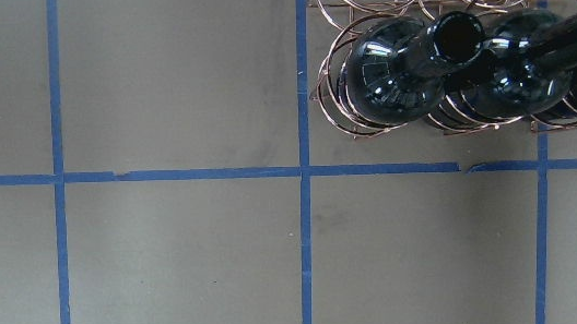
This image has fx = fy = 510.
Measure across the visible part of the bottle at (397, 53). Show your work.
Physical size ≈ 6.5 cm
Edges: (368, 30), (444, 91)
Size in the image = sqrt((444 - 368)^2 + (91 - 30)^2) = 97 px
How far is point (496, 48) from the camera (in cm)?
33.4
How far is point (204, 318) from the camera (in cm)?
51.4
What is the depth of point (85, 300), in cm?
51.1
